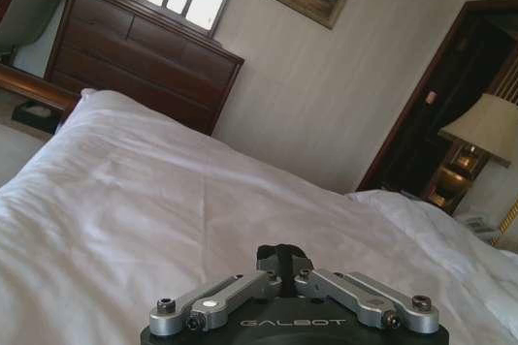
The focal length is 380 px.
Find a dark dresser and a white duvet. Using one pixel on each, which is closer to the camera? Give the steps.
Dark dresser: at (117, 46), depth ≈ 243.4 cm
White duvet: at (135, 208), depth ≈ 63.3 cm
Comparison: 63.3 < 243.4
Closer: white duvet
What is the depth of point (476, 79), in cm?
319.5
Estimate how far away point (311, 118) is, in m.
3.346
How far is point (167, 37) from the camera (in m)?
2.475
